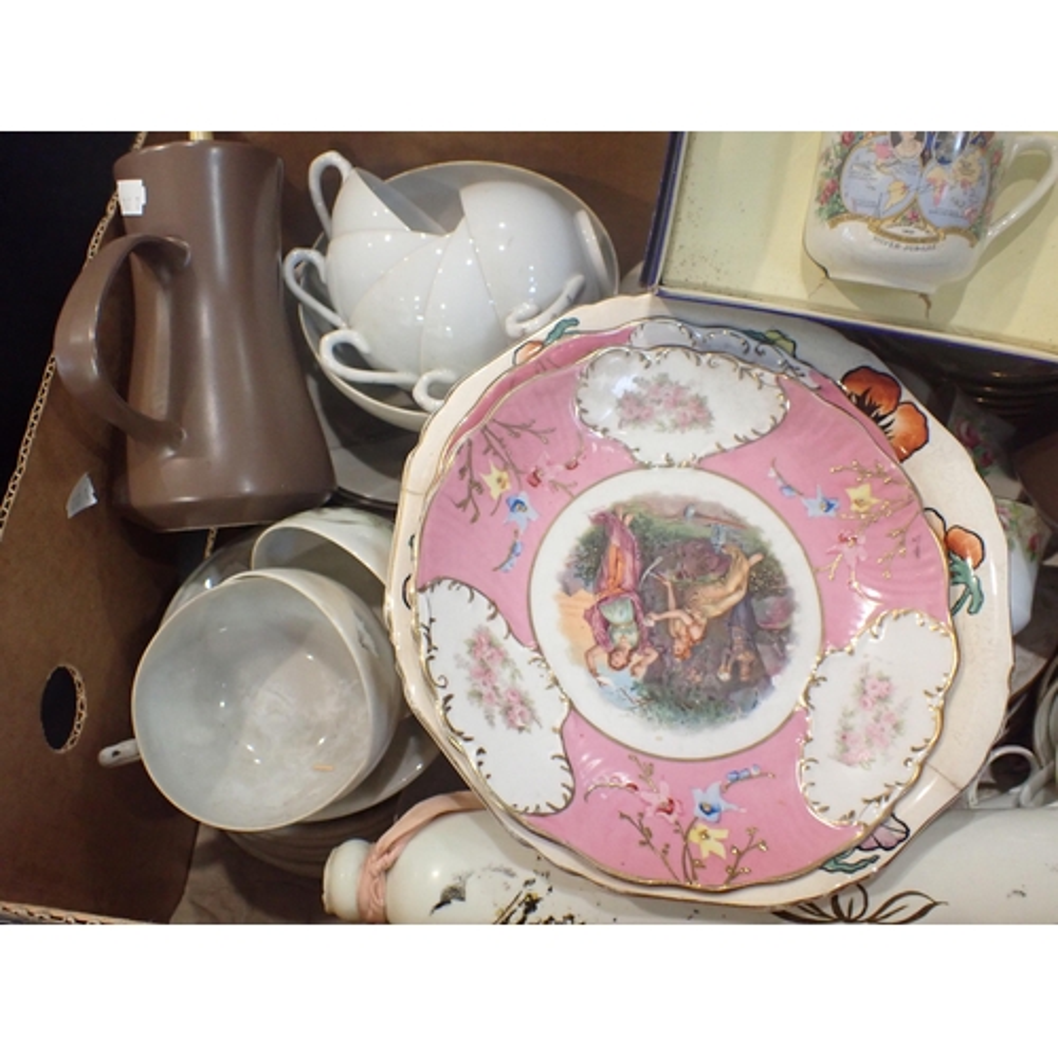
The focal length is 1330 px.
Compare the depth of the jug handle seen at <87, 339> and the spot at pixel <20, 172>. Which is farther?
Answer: the spot at pixel <20, 172>
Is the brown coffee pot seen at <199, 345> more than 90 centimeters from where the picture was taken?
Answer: no
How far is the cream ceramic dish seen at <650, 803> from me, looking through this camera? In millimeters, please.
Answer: about 559 millimeters
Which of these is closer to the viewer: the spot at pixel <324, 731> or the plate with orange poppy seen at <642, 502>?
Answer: the plate with orange poppy seen at <642, 502>
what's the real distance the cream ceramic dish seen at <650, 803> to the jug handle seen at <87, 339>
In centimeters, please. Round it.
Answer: about 31 centimeters
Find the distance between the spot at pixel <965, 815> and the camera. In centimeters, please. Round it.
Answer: about 58 centimeters
